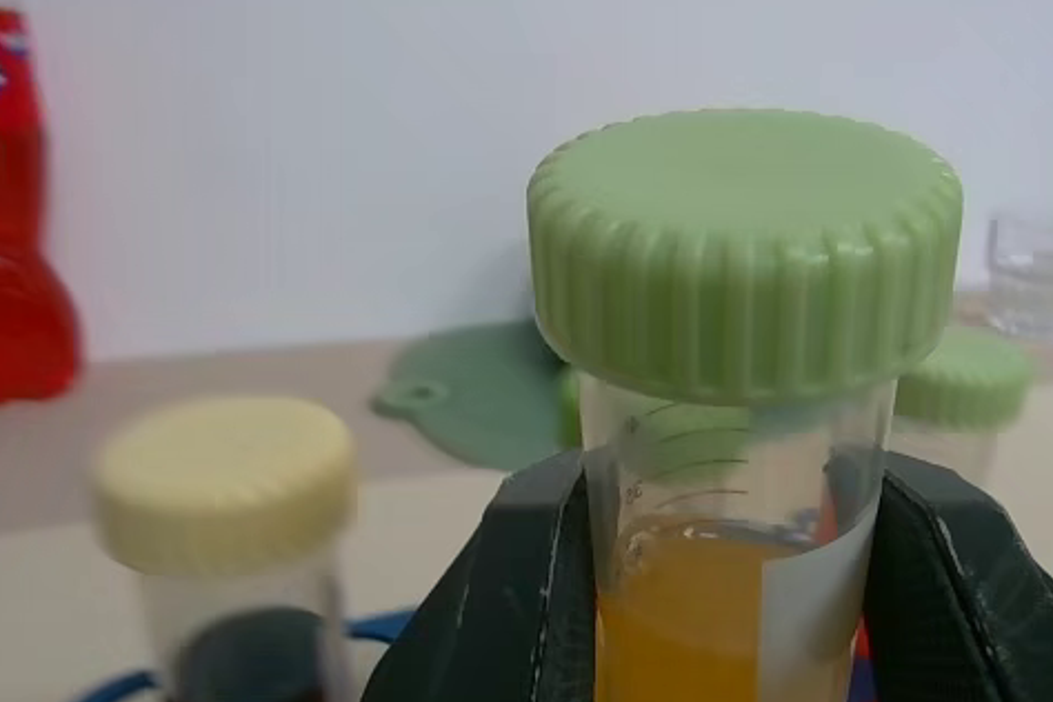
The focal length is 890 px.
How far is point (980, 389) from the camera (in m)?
0.17
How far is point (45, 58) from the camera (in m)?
0.41
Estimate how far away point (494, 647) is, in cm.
6.7
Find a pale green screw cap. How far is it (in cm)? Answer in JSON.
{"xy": [969, 385], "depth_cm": 17.6}
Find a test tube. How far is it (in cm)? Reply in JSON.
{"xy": [743, 269], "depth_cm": 6.4}
